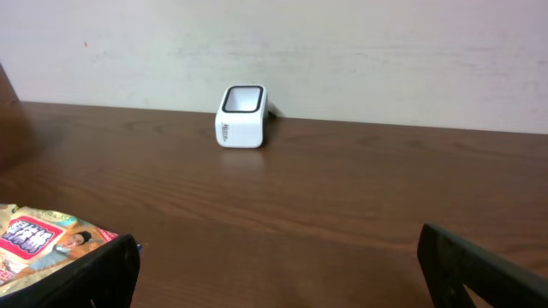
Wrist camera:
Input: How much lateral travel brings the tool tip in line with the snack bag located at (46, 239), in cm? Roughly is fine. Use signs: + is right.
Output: -24
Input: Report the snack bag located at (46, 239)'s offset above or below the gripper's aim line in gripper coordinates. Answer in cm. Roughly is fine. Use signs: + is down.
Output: 13
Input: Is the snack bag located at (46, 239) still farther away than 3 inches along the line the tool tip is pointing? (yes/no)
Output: yes
